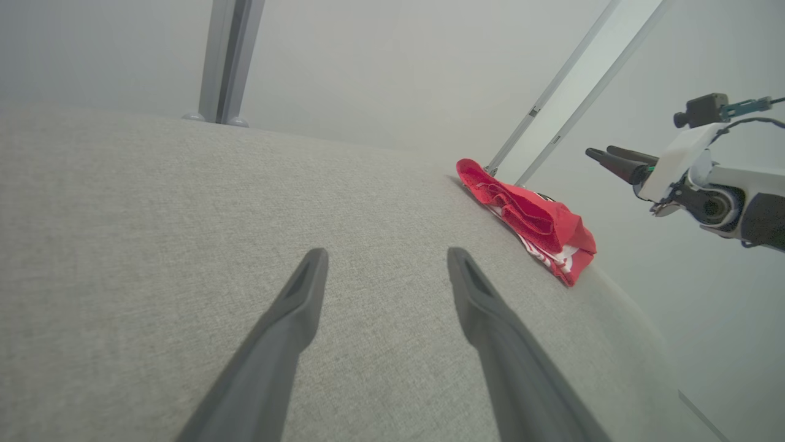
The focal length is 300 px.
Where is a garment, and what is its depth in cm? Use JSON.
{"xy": [557, 240], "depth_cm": 35.1}
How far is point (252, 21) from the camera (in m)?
0.458
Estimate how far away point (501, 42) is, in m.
0.772
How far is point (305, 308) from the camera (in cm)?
8.2
